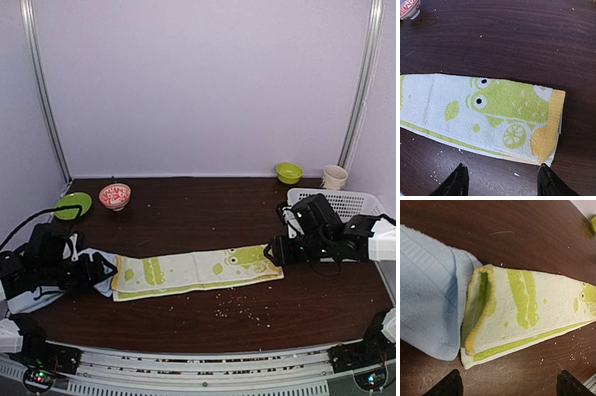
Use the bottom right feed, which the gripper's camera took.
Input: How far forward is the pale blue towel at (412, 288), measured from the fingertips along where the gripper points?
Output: approx. 0.038 m
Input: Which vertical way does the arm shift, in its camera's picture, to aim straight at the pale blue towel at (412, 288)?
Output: up
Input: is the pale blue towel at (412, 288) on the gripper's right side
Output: nope
